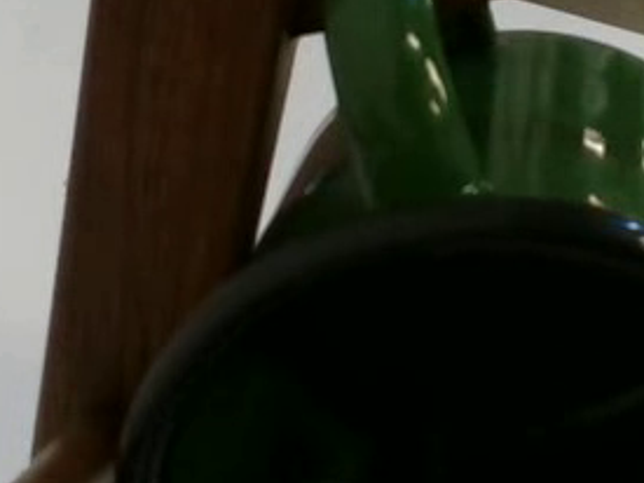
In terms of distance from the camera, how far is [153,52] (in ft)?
0.558

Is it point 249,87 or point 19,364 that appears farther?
point 19,364

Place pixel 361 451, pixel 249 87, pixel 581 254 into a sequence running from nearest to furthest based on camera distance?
pixel 581 254 → pixel 249 87 → pixel 361 451

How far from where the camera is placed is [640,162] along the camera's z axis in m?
0.168

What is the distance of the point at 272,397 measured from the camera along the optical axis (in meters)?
0.190

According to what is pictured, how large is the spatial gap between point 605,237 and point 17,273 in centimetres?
42.2

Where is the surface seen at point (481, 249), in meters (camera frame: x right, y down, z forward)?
(0.017, 0.001, 0.150)

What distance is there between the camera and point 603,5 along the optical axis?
6.770 feet

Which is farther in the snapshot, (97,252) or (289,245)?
(97,252)

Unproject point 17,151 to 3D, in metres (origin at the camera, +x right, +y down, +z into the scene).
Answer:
(-0.124, -0.038, 0.602)

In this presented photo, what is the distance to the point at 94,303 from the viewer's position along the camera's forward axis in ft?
0.634

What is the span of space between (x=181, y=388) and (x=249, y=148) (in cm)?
3.1

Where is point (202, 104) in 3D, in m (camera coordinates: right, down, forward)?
(-0.014, -0.017, 0.172)

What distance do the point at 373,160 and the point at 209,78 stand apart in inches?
1.02

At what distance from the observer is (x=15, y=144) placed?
1.987 feet

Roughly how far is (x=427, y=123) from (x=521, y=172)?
0.044ft

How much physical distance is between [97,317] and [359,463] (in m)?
0.041

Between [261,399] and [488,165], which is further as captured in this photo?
[261,399]

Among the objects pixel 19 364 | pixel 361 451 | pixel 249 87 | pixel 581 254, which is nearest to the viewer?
pixel 581 254

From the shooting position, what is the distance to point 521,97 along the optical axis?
17.6 cm

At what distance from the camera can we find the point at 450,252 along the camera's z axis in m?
0.151

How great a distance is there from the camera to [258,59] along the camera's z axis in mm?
168

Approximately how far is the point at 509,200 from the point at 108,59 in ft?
0.175
